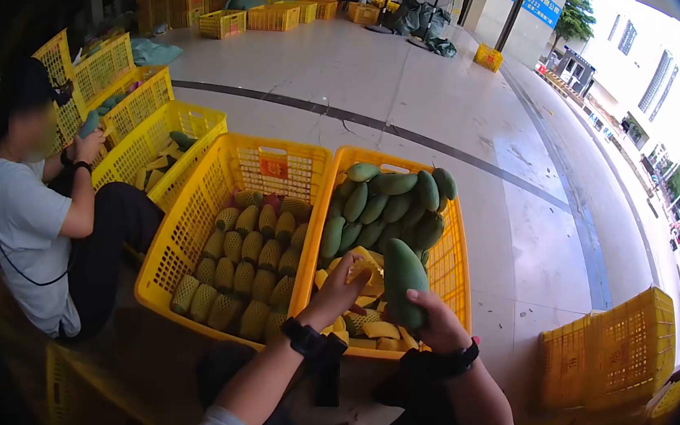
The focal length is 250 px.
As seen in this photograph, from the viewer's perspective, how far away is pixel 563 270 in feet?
3.078

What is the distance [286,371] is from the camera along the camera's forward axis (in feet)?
0.846

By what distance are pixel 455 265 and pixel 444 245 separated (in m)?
0.104

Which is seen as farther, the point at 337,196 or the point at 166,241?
the point at 337,196

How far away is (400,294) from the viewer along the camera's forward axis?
0.990 ft

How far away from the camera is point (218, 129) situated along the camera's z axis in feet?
2.645

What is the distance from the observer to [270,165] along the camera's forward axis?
85.1 centimetres

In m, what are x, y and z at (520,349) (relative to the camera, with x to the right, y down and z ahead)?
(0.743, 0.577, 0.718)

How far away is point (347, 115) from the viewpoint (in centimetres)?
141.7

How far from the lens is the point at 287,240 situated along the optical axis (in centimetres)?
82.9

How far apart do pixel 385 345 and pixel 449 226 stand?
0.405 metres

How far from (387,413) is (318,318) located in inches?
21.54

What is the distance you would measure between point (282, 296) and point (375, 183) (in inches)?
17.72

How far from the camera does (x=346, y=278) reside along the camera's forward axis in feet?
1.153

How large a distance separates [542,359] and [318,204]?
1.095 meters

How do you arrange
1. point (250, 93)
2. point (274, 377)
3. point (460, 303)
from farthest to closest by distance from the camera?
point (250, 93) → point (460, 303) → point (274, 377)

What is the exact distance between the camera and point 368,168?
76.1 cm

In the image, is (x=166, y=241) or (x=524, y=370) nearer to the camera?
(x=166, y=241)

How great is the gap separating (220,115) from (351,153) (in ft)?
1.698

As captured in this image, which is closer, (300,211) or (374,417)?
(374,417)

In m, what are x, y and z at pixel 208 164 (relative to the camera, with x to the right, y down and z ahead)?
(-0.425, -0.151, 0.715)

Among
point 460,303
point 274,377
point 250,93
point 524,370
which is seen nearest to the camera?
point 274,377

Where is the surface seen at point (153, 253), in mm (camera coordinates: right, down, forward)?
(-471, 104, 496)
